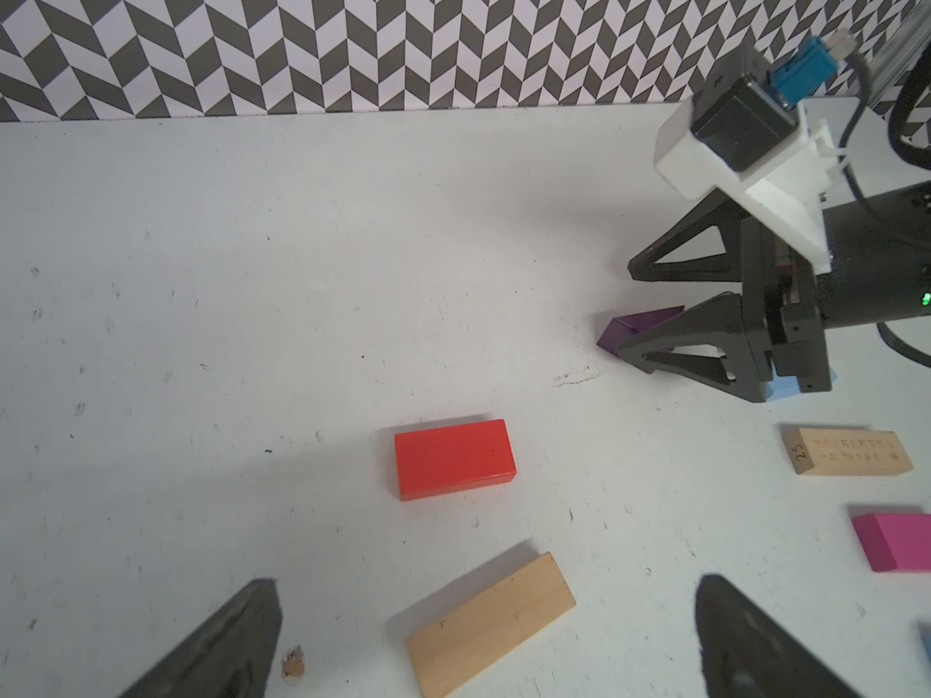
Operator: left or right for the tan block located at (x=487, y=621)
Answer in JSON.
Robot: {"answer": "right"}
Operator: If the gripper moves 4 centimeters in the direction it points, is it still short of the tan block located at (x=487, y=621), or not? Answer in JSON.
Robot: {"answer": true}
